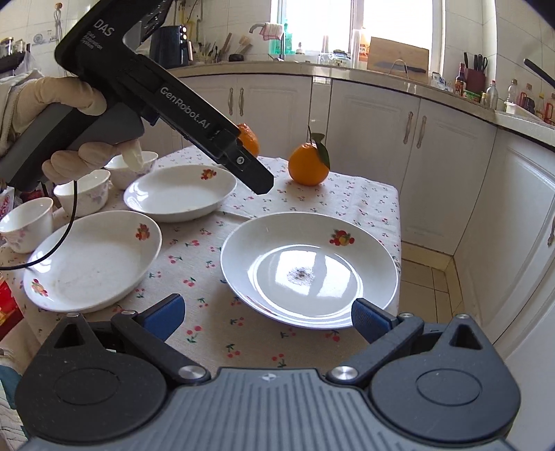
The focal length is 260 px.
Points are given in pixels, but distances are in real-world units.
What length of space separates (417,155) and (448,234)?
1.357ft

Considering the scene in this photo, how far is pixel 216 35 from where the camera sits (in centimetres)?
138.7

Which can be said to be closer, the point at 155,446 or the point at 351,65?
the point at 155,446

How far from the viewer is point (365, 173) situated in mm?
1077

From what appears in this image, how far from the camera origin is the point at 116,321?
0.08 m

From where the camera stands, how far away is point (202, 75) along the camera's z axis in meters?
1.12

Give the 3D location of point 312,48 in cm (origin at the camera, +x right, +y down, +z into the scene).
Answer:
(27.8, -120.6, 130.5)

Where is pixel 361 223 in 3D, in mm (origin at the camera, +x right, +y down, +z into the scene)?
(144, -22, 384)

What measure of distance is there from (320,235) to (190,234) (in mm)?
167

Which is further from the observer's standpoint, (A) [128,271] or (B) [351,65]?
(B) [351,65]

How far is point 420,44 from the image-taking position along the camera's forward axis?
1.01 meters

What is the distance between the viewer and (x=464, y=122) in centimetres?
74.9

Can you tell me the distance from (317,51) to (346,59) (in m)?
0.25

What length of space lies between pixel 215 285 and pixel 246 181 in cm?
13.3

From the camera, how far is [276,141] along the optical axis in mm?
1175

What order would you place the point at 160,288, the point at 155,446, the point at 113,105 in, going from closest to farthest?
the point at 155,446, the point at 113,105, the point at 160,288

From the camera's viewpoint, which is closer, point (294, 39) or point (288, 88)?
point (288, 88)

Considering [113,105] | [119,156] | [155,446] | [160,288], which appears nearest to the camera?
[155,446]

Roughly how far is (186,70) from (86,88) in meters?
1.31

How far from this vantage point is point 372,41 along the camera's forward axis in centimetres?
107.5

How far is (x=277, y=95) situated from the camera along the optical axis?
1.05 m

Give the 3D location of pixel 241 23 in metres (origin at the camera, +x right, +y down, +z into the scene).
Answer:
(-0.183, -1.447, 1.293)

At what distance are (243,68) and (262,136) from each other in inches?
13.91
